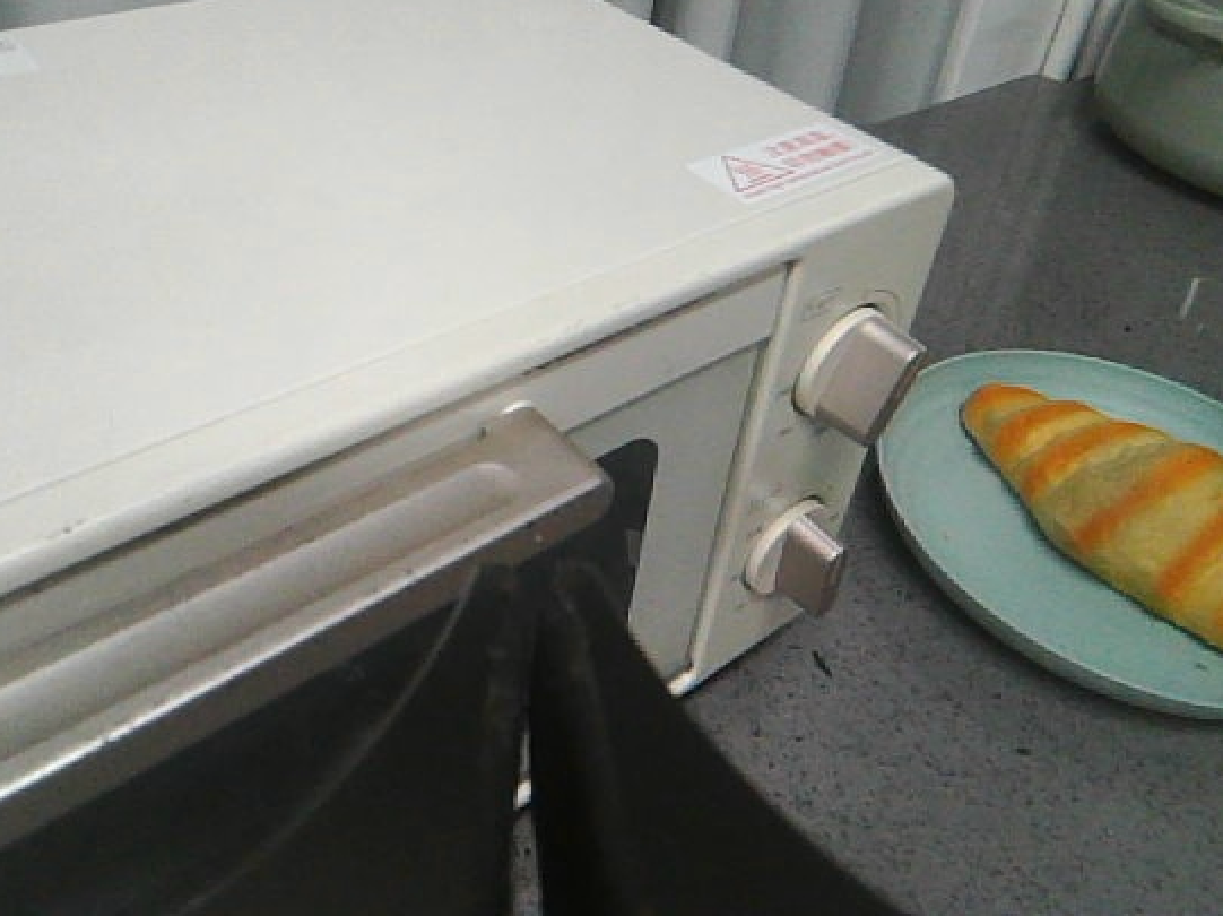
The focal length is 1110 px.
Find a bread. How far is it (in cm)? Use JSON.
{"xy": [1147, 507], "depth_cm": 44.2}
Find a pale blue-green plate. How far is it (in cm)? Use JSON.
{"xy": [975, 541], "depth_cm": 46.7}
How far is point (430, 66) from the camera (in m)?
0.336
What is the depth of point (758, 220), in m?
0.273
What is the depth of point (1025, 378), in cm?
53.6
